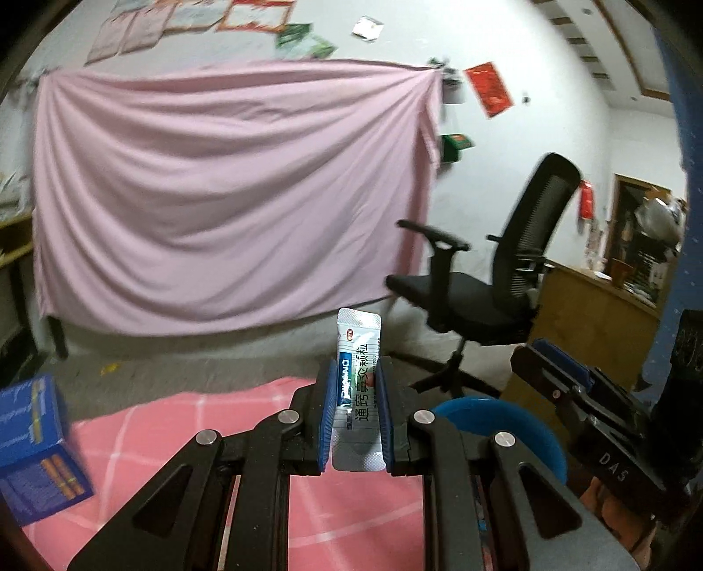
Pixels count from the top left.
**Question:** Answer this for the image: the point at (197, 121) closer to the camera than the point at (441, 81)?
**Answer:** yes

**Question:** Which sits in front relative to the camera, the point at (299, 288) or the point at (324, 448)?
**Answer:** point at (324, 448)

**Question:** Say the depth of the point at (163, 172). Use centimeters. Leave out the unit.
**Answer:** 65.8

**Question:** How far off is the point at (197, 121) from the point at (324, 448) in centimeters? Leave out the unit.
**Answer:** 99.0

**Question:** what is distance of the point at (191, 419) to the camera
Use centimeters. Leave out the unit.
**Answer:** 25.2

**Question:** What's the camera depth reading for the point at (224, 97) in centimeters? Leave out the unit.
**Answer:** 65.0

